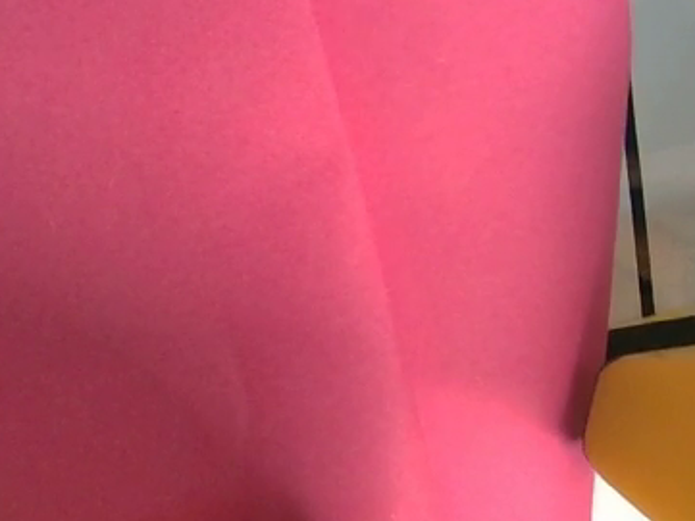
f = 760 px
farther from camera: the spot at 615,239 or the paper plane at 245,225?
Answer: Seen from the camera, of the spot at 615,239 and the paper plane at 245,225 the further one is the spot at 615,239.
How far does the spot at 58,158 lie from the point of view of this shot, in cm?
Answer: The spot at 58,158 lies at roughly 7.6 cm from the camera.
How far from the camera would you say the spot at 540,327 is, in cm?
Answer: The distance from the camera to the spot at 540,327 is 12.2 cm.
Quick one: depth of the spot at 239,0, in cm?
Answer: The distance from the camera to the spot at 239,0 is 8.8 cm.
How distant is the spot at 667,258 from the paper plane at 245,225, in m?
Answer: distance from the paper plane at 245,225 to the spot at 667,258 is roughly 0.092 m
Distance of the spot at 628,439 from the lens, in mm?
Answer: The estimated depth of the spot at 628,439 from the camera is 101 mm.
